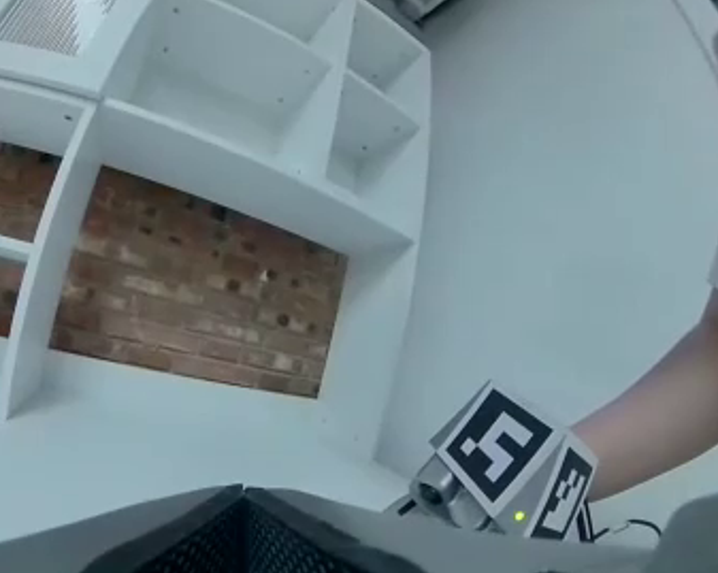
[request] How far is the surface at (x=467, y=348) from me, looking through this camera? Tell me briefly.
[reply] Close to 36.9 inches.
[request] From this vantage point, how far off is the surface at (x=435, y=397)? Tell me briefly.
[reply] I'd estimate 37.7 inches.
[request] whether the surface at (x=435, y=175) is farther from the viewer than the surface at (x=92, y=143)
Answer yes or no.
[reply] Yes
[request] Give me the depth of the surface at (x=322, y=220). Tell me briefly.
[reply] The camera is 29.3 inches from the surface at (x=322, y=220).
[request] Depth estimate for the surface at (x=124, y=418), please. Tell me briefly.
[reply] That's 17.2 inches.
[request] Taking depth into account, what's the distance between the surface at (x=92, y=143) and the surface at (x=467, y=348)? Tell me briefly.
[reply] I get 39.6 inches.
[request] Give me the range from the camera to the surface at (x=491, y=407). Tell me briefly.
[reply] Close to 7.9 inches.
